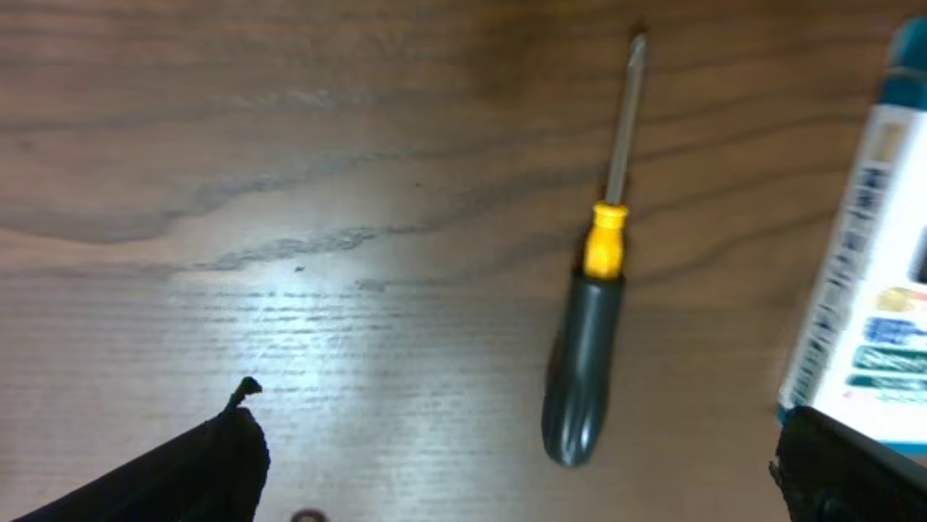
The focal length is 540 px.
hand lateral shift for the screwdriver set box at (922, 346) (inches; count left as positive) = -5
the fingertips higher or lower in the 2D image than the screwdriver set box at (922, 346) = lower
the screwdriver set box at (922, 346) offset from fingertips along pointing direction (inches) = 3
